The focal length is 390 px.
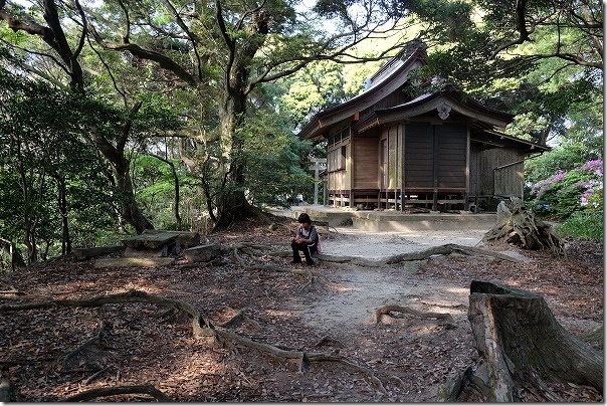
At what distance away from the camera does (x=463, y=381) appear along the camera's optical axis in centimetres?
289

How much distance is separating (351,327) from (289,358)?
1331mm

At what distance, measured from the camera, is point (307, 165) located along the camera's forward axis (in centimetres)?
2859

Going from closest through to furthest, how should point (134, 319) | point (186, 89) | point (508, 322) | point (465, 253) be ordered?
point (508, 322)
point (134, 319)
point (465, 253)
point (186, 89)

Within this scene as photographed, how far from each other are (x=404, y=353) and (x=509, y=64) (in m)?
6.34

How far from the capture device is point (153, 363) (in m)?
3.55

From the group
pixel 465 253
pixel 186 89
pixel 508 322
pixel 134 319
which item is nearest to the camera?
pixel 508 322

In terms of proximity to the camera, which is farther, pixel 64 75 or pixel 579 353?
pixel 64 75

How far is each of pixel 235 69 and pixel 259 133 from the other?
297cm

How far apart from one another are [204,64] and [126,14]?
3910 millimetres

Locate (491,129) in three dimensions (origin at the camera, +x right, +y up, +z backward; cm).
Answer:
(786, 308, -1628)

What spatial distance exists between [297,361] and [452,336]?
1.74 m

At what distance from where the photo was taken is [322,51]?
13352 millimetres

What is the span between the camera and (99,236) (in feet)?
31.6

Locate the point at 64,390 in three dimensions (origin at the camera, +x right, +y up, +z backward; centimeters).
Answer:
(-179, -141, -293)

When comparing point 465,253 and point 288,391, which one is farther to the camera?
point 465,253

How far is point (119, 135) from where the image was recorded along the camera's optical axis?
857cm

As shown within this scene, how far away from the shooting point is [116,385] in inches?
120

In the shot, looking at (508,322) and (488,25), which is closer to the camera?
(508,322)

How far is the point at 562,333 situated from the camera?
312 cm

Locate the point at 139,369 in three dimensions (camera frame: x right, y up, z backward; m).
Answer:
(-1.43, -1.45, -3.39)

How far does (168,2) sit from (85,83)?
4970 mm

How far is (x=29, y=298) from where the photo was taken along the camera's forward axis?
5266 mm
